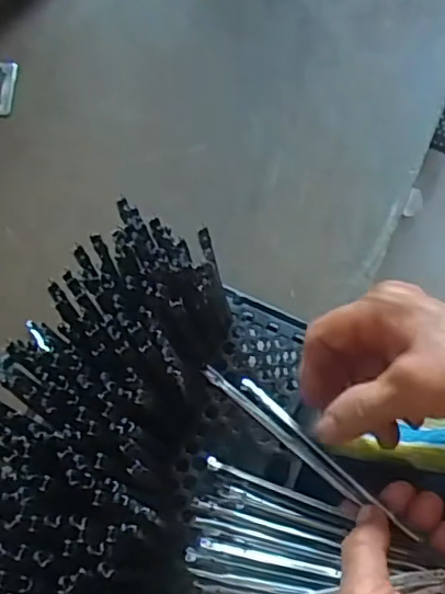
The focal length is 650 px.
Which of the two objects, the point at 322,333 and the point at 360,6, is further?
the point at 360,6

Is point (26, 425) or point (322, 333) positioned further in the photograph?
point (322, 333)

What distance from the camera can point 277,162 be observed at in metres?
0.526

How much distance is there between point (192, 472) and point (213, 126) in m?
0.300

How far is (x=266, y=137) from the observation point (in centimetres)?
53.5

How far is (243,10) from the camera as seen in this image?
59.9 cm

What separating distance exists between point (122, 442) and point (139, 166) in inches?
11.92

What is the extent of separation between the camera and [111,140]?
550mm

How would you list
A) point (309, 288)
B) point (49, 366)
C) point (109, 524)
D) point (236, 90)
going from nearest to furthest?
point (109, 524) → point (49, 366) → point (309, 288) → point (236, 90)

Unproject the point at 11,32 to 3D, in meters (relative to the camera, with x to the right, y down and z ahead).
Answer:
(-0.182, -0.228, 0.595)

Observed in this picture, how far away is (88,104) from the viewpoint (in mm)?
565

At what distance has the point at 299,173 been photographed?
0.520 m

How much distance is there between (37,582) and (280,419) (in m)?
0.154

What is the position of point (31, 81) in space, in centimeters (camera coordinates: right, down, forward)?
(-16.2, -18.2, 57.9)

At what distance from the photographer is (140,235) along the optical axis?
0.342 m

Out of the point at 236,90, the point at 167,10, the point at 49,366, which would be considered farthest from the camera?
the point at 167,10

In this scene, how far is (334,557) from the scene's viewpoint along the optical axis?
32.2cm

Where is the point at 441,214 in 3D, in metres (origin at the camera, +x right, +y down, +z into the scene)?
(0.378, -0.143, 1.113)

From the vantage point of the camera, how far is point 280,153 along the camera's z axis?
529 millimetres

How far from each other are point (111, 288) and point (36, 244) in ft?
0.696

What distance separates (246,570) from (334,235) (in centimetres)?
26.7

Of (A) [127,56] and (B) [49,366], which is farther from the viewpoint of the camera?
(A) [127,56]

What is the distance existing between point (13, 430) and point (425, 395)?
19.1cm
